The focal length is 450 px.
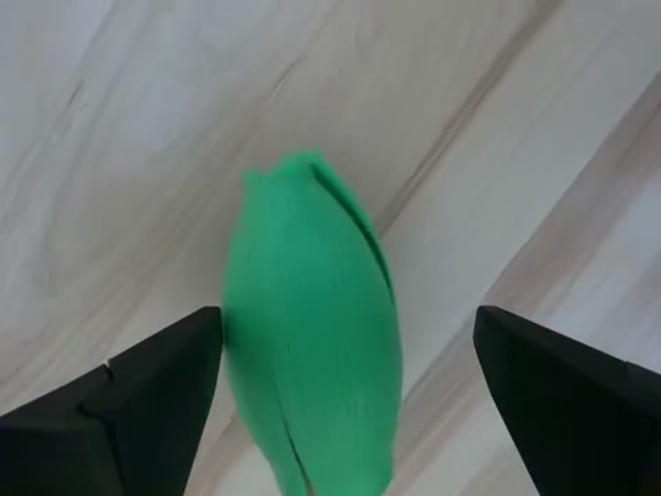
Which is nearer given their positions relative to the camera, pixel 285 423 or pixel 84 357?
pixel 285 423

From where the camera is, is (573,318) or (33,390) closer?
(33,390)

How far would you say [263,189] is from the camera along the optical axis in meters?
0.118

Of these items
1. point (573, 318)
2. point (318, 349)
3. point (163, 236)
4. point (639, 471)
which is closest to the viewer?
point (639, 471)

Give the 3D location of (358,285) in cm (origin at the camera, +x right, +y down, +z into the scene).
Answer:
(0.7, 1.0, 11.4)

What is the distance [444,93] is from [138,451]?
0.409ft

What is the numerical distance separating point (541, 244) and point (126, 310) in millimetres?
141

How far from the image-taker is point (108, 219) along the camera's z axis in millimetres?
127

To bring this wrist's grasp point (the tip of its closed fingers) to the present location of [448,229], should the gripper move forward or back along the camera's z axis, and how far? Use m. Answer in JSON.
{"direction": "forward", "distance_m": 0.040}

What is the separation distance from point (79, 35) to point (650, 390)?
14.6cm

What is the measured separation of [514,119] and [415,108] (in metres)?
0.034

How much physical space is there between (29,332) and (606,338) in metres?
0.203

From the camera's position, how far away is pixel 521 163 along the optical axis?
0.150 m

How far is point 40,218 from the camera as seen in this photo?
12.4 centimetres

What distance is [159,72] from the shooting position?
12.1 cm

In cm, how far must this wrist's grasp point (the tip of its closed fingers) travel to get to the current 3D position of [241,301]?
2.9

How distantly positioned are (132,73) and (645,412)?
0.133m

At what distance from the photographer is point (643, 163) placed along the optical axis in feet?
0.521

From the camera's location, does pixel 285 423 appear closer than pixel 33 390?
Yes

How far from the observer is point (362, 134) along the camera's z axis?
0.137m

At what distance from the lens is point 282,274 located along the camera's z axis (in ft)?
0.358

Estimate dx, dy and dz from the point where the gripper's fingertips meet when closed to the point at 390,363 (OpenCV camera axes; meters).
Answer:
(0.010, 0.011, 0.010)

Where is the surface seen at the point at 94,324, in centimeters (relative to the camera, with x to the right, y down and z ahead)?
(-7.3, 2.4, 13.4)

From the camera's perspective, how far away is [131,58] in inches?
4.68

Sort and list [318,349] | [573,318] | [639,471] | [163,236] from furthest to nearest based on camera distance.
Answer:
[573,318]
[163,236]
[318,349]
[639,471]

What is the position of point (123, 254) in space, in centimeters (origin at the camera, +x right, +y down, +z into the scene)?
(-6.2, 0.2, 13.1)

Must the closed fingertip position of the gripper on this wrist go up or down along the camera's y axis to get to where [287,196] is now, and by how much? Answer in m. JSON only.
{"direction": "up", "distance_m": 0.033}
